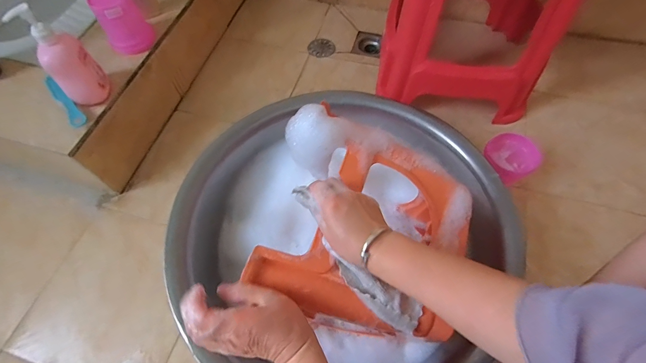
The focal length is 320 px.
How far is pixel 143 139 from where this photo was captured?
0.76 metres

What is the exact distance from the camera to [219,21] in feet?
3.09

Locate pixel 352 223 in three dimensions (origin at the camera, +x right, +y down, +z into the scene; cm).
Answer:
(3.1, 4.4, 33.3)

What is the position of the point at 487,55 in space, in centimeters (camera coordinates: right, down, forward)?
(53.0, -40.6, 102.5)

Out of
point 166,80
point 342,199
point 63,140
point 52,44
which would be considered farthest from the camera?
point 166,80

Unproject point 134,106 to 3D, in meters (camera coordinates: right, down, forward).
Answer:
(-0.422, -0.168, 0.713)

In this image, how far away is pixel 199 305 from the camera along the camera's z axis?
29.2 centimetres

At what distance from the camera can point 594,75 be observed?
0.93 m

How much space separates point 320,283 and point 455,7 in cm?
100.6

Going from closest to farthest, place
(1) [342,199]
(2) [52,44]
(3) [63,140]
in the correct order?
(1) [342,199] → (2) [52,44] → (3) [63,140]

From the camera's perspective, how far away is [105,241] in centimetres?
67.4

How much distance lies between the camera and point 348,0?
1051 mm

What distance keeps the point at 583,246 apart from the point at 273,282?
685mm

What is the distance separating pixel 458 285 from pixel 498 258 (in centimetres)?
27.8

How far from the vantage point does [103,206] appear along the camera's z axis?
708mm

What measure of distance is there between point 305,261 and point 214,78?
731 millimetres

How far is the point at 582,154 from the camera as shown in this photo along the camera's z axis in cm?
77.5

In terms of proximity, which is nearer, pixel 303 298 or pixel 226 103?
pixel 303 298

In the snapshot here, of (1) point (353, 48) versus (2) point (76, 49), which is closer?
(2) point (76, 49)

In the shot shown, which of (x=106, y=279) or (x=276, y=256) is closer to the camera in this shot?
(x=276, y=256)

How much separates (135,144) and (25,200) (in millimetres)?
294

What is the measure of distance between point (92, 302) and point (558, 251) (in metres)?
0.95

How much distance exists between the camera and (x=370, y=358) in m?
0.51
